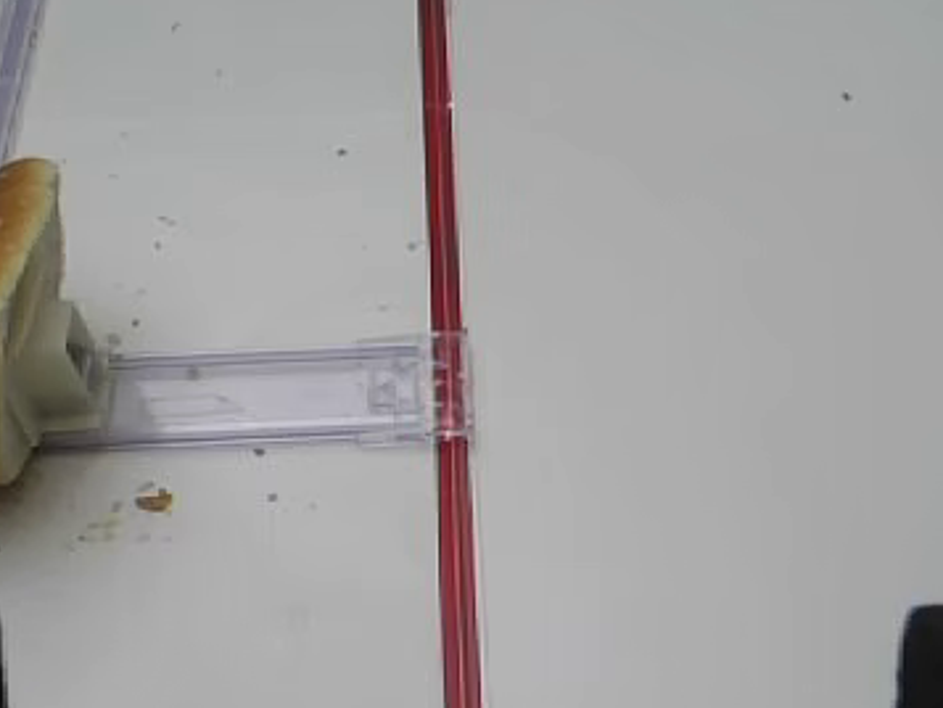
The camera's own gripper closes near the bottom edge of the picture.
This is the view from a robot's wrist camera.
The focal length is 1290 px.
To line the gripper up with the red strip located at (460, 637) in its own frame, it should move 0.3 cm to the right and 12.5 cm down.
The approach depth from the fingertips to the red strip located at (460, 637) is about 19.2 cm.
